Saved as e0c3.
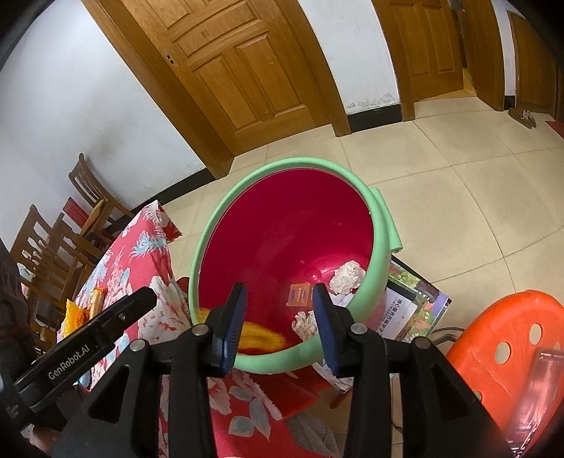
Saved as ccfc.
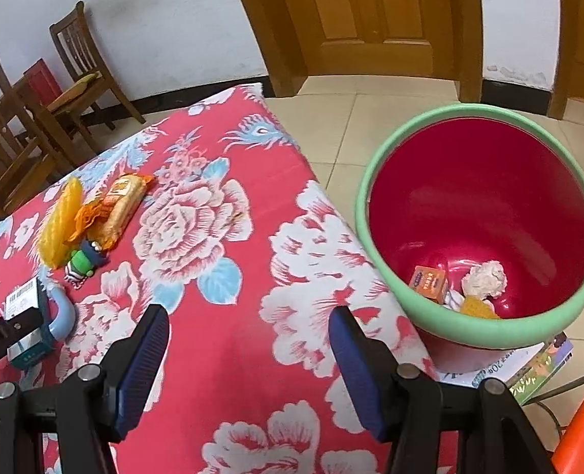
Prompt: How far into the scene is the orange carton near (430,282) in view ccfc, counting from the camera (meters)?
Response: ~0.401m

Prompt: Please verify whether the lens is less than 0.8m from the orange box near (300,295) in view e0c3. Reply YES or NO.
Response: YES

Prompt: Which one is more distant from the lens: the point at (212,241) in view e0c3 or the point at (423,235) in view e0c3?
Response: the point at (423,235) in view e0c3

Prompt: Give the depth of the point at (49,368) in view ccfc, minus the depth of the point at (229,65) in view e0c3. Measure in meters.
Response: -0.817m

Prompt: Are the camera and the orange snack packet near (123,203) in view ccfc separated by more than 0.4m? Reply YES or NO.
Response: NO

